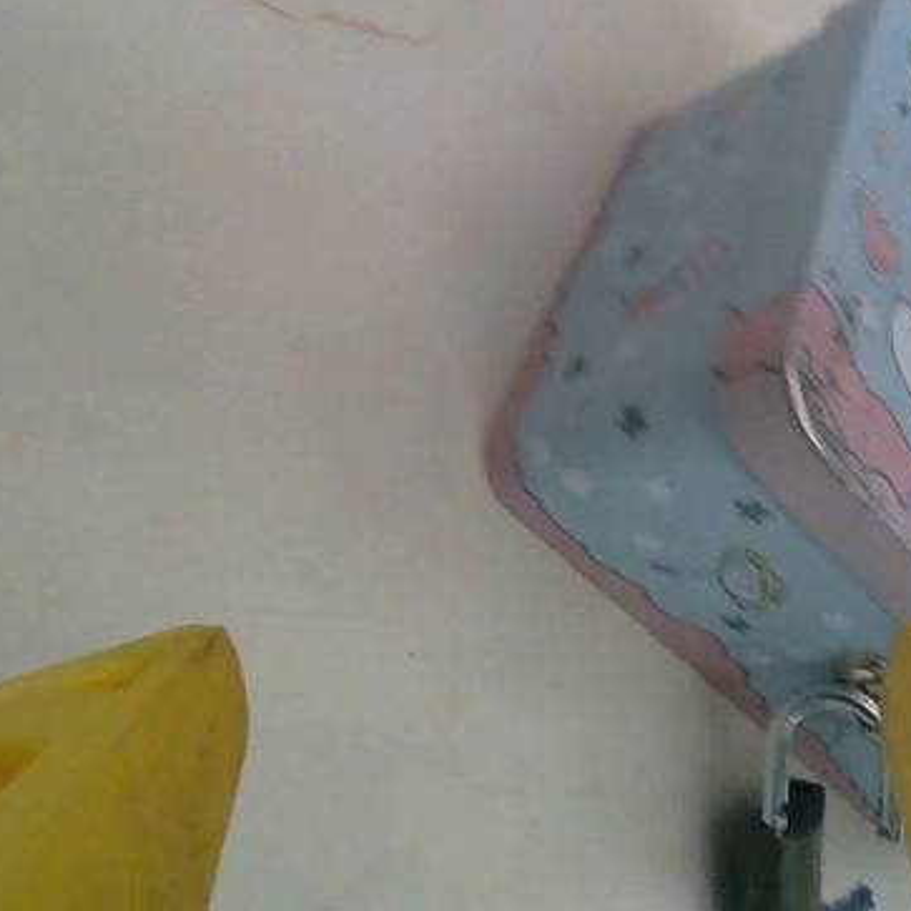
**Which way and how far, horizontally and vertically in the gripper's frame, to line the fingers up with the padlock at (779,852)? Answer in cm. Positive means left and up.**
(-4.5, -11.3)

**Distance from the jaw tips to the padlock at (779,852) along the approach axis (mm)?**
62

